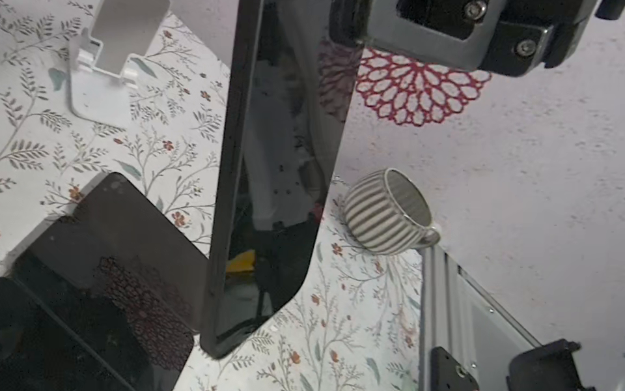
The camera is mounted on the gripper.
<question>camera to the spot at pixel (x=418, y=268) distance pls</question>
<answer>71.4 cm</answer>
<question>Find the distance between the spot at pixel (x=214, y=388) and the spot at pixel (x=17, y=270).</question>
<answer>17.9 cm</answer>
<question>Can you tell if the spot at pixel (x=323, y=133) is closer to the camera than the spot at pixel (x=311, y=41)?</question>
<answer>No</answer>
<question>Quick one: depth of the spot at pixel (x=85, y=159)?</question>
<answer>36.6 cm</answer>
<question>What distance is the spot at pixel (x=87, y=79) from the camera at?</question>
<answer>40.8 cm</answer>
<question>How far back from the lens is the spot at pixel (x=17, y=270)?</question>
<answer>26.2 cm</answer>
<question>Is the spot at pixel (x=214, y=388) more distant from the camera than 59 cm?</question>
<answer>No</answer>
